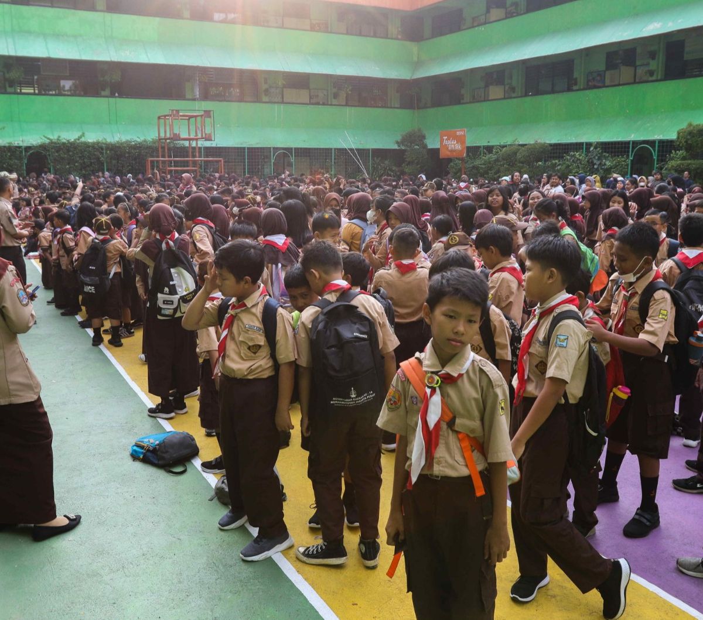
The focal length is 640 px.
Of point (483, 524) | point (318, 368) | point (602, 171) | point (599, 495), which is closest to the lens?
point (483, 524)

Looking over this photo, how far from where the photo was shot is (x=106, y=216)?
884cm

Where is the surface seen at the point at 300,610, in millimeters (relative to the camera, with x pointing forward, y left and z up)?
(3084, 247, -1453)

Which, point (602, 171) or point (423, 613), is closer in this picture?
point (423, 613)

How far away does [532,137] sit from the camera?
2525 cm

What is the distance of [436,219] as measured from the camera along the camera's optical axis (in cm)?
567

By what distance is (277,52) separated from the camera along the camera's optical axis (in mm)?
28844

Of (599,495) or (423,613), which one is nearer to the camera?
(423,613)

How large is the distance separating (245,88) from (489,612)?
97.4 feet

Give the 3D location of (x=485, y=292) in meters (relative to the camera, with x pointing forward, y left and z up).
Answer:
(2.33, -0.49, 0.06)

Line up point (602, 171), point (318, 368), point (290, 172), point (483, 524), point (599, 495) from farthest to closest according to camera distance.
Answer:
1. point (290, 172)
2. point (602, 171)
3. point (599, 495)
4. point (318, 368)
5. point (483, 524)

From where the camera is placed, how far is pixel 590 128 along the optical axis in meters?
23.1

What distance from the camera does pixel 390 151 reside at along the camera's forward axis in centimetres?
3172

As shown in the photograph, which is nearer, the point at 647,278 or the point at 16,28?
the point at 647,278

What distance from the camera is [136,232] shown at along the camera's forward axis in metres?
7.55

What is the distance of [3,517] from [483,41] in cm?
2903

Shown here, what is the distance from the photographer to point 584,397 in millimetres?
2855

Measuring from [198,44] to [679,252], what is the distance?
27.1m

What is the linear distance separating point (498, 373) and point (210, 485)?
274 centimetres

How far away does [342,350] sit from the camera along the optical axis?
3.14 m

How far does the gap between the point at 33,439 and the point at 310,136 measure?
2745cm

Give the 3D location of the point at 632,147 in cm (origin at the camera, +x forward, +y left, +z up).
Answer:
(2123, -933, 541)

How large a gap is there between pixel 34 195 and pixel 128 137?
11485mm
